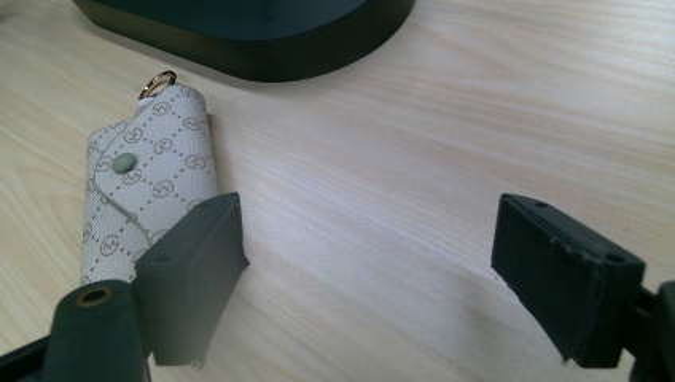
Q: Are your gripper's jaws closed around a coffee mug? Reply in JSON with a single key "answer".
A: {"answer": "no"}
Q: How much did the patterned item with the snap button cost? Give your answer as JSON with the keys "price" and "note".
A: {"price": null, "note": "The price can't be told from the photo."}
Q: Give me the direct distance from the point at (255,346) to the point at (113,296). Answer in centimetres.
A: 8.2
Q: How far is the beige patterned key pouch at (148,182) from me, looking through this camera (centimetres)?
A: 14.6
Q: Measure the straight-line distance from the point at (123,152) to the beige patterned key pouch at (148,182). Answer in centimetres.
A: 2.5
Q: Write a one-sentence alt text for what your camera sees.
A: A robot gripper's two black jaws are open above a pale wood-grain surface, with a patterned pouch on the left and a dark rounded object at the top.
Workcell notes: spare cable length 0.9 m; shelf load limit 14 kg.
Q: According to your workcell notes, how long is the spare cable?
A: The spare cable is 0.9 m long.
